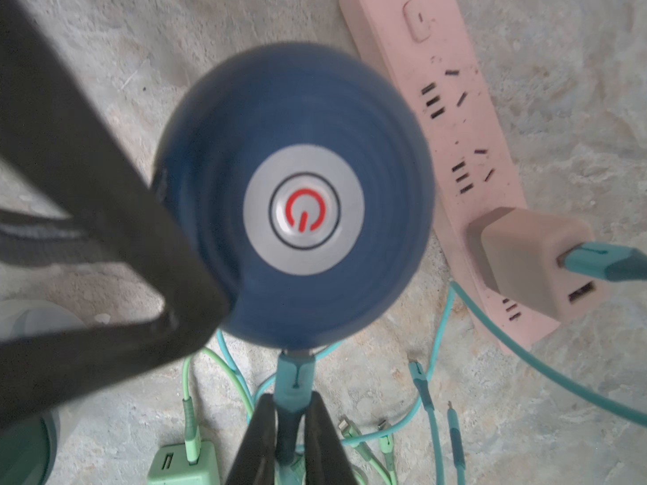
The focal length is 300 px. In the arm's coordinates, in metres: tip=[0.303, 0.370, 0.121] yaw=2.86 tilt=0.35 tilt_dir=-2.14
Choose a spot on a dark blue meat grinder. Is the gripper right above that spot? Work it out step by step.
Dark blue meat grinder: at (290, 211)
Spot straight below the gripper: (289, 405)
Gap right in the image ≈ -0.002 m
Gap up in the image ≈ 0.059 m
Image right, in the arm's axes = (cos(yaw), sin(yaw)) = (cos(2.86), sin(2.86)) = (-0.961, 0.278)
Image up, in the arm's axes = (-sin(yaw), cos(yaw)) = (-0.278, -0.961)
Move = gap right * image right + gap up * image up = -0.002 * (-0.961, 0.278) + 0.059 * (-0.278, -0.961) = (-0.014, -0.057) m
Goal = tip + move = (0.303, 0.370) + (-0.014, -0.057) = (0.289, 0.313) m
Distance to move = sqrt((-0.014)^2 + (-0.057)^2) = 0.059 m
Lined up (within 0.02 m)? 0.059 >= 0.02, so no
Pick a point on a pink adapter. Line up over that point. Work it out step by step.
Pink adapter: at (533, 258)
Spot straight below the gripper: (289, 405)
Gap right in the image ≈ 0.110 m
Gap up in the image ≈ 0.038 m
Image right, in the arm's axes = (cos(yaw), sin(yaw)) = (cos(2.86), sin(2.86)) = (-0.961, 0.278)
Image up, in the arm's axes = (-sin(yaw), cos(yaw)) = (-0.278, -0.961)
Move = gap right * image right + gap up * image up = 0.110 * (-0.961, 0.278) + 0.038 * (-0.278, -0.961) = (-0.116, -0.006) m
Goal = tip + move = (0.303, 0.370) + (-0.116, -0.006) = (0.187, 0.364) m
Distance to move = sqrt((-0.116)^2 + (-0.006)^2) = 0.116 m
Lined up to begin with (within 0.02 m)? 0.116 >= 0.02, so no
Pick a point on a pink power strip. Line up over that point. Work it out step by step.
Pink power strip: at (442, 114)
Spot straight below the gripper: (289, 405)
Gap right in the image ≈ 0.088 m
Gap up in the image ≈ 0.103 m
Image right, in the arm's axes = (cos(yaw), sin(yaw)) = (cos(2.86), sin(2.86)) = (-0.961, 0.278)
Image up, in the arm's axes = (-sin(yaw), cos(yaw)) = (-0.278, -0.961)
Move = gap right * image right + gap up * image up = 0.088 * (-0.961, 0.278) + 0.103 * (-0.278, -0.961) = (-0.113, -0.075) m
Goal = tip + move = (0.303, 0.370) + (-0.113, -0.075) = (0.190, 0.295) m
Distance to move = sqrt((-0.113)^2 + (-0.075)^2) = 0.136 m
Lined up to begin with (within 0.02 m)? 0.136 >= 0.02, so no
